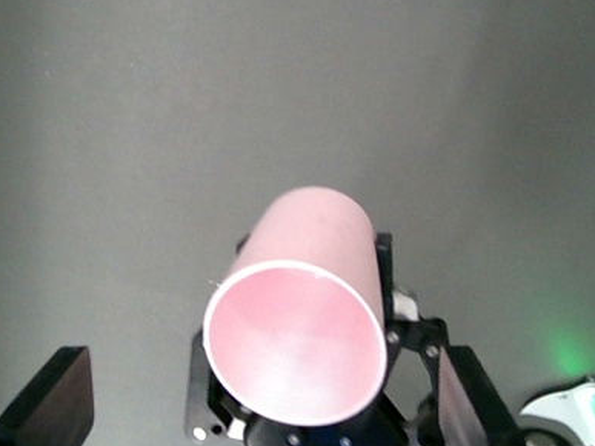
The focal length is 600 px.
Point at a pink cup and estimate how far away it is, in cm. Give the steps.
Pixel: (295, 346)
Endpoints: (281, 196), (301, 424)
Span in the image = √((301 - 281)² + (424 - 196)²) = 229 px
Physical span ≈ 9.7 cm
Distance = focal length × physical span / span in the image = 600 × 9.7 / 229 = 25.4 cm
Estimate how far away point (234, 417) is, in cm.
30.1
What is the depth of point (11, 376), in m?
0.895
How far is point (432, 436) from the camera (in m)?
0.317
